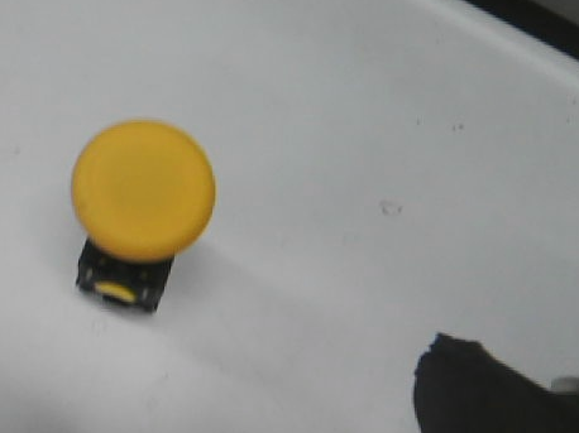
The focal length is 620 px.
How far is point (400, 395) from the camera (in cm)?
23.3
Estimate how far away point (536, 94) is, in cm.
29.0
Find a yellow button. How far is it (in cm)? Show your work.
Location: (144, 187)
Endpoints: (72, 191), (214, 191)
Size in pixels = 214 - 72 = 142 px
True size ≈ 3.7 cm
Distance = focal length × true size / size in pixels = 620 × 3.7 / 142 = 16.2 cm
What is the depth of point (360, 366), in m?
0.23
